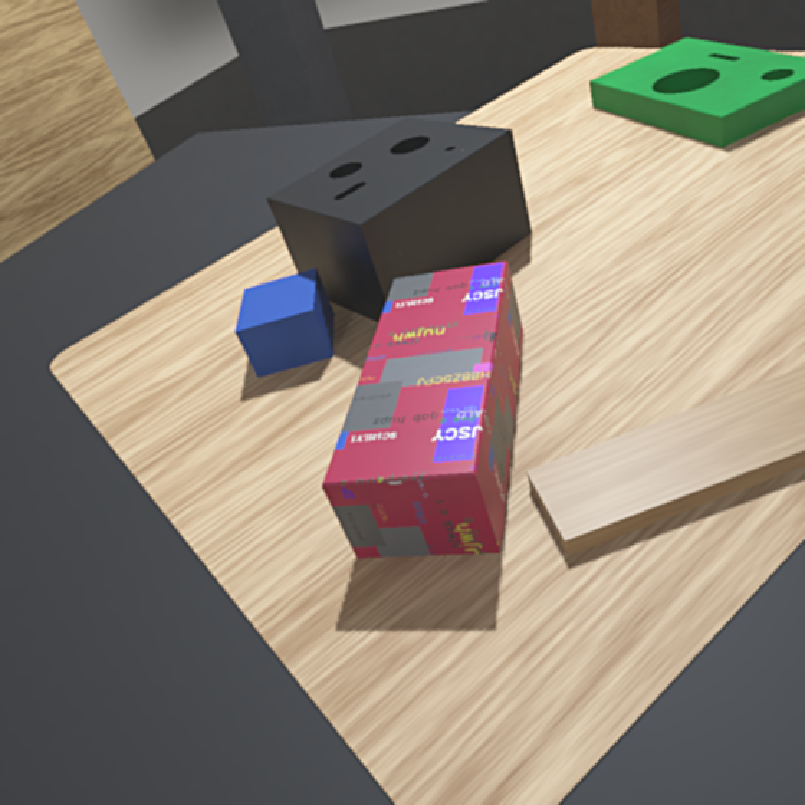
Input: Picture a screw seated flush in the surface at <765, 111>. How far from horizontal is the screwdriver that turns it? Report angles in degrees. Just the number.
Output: 0
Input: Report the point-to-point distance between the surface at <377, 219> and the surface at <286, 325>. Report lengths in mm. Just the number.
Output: 66
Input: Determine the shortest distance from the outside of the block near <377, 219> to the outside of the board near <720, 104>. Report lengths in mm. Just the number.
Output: 121
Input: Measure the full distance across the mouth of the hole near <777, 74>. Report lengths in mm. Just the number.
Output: 17
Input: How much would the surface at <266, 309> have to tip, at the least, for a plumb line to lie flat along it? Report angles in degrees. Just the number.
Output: 90
